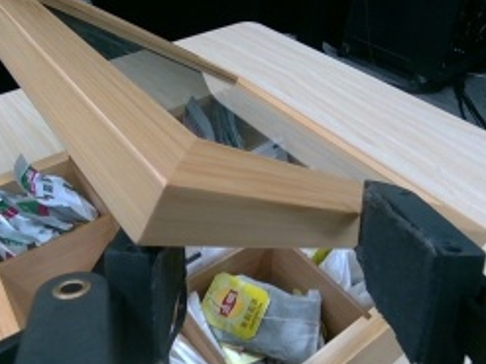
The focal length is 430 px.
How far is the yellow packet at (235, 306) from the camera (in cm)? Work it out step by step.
Actual size ~ 3.1 cm
Edges: (208, 294), (262, 318)
Apparent size = sqrt((262 - 208)**2 + (318 - 294)**2) = 59 px
Distance from the camera = focal length * actual size / apparent size = 430 * 3.1 / 59 = 22.6 cm
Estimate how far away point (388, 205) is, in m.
0.087
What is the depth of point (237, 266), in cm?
24.1
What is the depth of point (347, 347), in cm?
19.3
